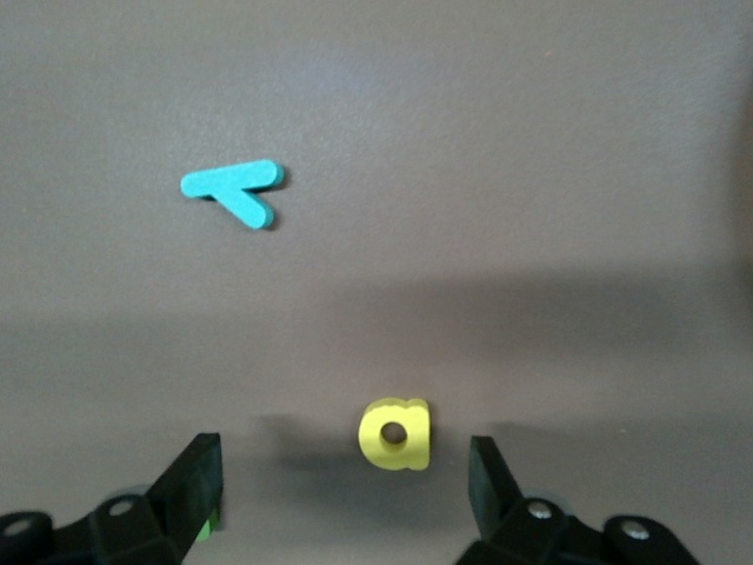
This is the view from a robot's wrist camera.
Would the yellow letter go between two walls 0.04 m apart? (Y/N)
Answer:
Y.
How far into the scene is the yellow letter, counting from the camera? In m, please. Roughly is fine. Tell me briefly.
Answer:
Estimated at 0.16 m.
